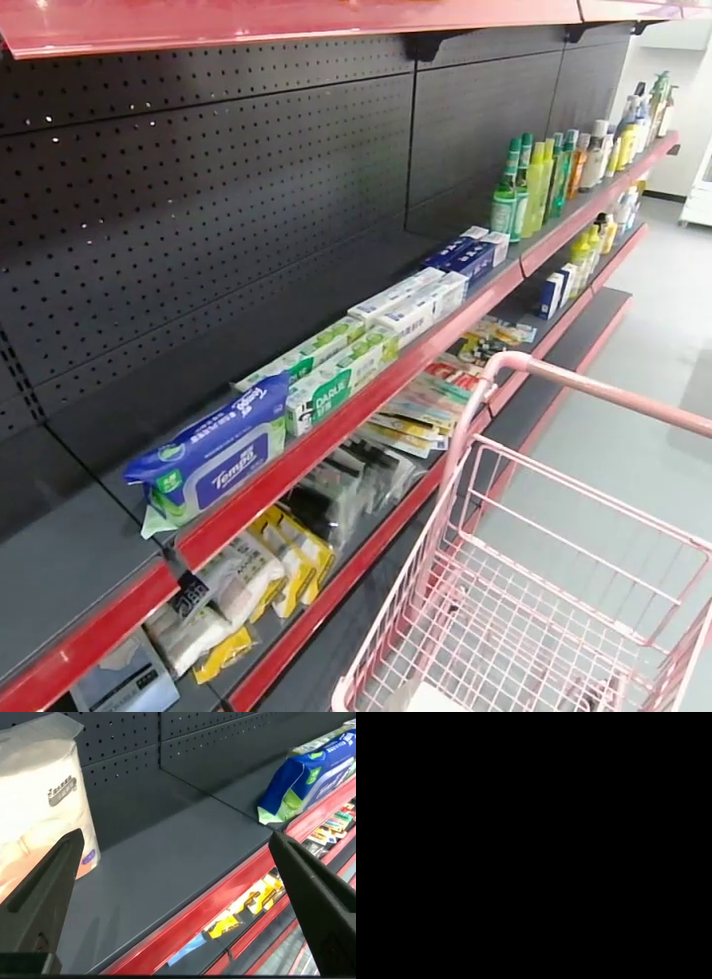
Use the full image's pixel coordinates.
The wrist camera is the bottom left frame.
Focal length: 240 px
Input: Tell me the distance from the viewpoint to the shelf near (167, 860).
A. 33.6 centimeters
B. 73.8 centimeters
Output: A
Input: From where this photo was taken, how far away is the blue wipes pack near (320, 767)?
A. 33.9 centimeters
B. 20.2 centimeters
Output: A
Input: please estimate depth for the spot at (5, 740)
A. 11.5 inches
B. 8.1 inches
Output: B
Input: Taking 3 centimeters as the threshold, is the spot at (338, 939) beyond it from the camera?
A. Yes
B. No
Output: A
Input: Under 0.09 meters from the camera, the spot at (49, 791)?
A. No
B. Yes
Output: A
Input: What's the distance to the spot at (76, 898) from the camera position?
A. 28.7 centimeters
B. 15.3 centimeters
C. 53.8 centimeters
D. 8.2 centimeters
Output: A
